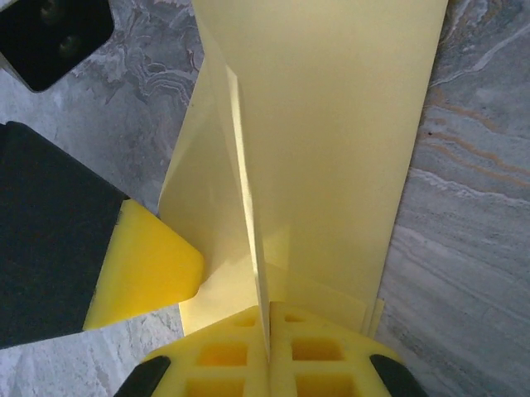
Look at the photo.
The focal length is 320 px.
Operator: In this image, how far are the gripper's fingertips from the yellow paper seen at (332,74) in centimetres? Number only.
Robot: 8.2
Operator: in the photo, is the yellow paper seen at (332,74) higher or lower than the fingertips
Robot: higher
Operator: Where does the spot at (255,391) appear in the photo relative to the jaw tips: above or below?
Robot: below
